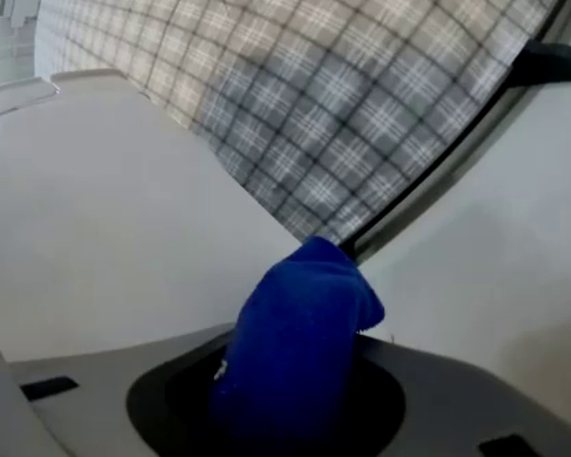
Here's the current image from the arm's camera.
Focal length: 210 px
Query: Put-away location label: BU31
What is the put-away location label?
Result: The put-away location label is BU31.
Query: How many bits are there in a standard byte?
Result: Eight bits
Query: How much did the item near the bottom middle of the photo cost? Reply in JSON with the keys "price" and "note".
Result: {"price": null, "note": "The photo doesn't show what it cost, so I can't tell."}
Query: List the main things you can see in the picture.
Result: Blue cloth, plaid covering, white surfaces, grey and black gripper parts
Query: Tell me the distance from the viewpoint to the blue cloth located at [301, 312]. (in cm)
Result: approximately 7.7 centimeters
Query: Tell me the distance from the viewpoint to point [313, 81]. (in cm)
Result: approximately 25.9 centimeters
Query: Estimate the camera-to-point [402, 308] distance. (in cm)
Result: approximately 21.8 centimeters
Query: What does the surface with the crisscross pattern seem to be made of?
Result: Probably fabric
